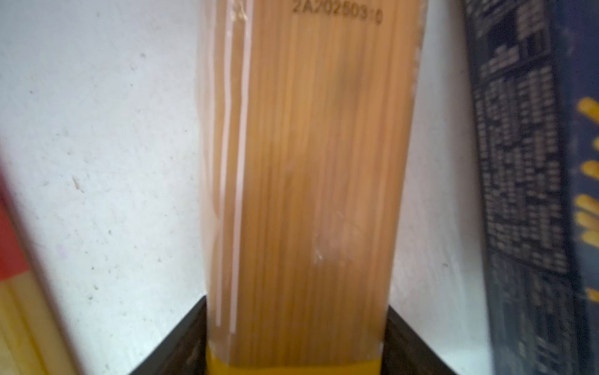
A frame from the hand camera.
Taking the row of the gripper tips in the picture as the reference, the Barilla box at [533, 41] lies above it.
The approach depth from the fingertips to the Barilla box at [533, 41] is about 0.8 cm.
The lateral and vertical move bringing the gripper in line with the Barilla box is 6.8 cm right and 9.6 cm up.
